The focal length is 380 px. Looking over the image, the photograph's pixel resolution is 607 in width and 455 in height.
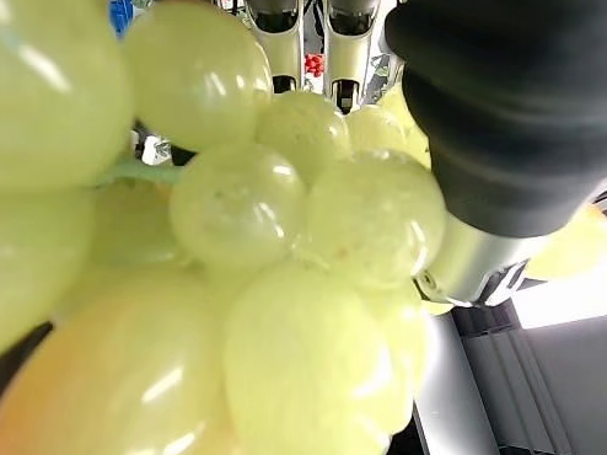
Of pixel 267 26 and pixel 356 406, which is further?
pixel 267 26

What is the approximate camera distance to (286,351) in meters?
0.07

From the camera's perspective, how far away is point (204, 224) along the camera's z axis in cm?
7.4

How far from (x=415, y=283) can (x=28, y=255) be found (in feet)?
0.25

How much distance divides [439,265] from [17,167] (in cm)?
7.9

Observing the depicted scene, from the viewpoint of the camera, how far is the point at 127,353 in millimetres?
68

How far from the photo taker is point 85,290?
77mm

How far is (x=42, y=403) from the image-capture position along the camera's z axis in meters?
0.07

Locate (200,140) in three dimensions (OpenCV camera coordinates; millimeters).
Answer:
(-21, -18, 82)

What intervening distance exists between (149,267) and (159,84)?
0.04 m

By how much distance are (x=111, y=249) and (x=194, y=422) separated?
37 millimetres

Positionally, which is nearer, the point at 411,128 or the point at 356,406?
the point at 356,406

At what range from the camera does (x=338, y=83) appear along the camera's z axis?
0.15 meters

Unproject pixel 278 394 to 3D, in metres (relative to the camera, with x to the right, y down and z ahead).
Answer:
(-0.004, 0.031, 0.072)

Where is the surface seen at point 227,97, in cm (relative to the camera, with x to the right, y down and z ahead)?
(-1.5, -2.6, 7.8)

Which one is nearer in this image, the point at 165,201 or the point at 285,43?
the point at 165,201

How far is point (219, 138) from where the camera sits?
8.2 centimetres

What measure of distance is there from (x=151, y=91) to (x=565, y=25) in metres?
0.07

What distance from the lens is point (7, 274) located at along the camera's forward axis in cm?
6.4

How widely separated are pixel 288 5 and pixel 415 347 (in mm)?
107

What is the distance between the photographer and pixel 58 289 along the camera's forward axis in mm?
72
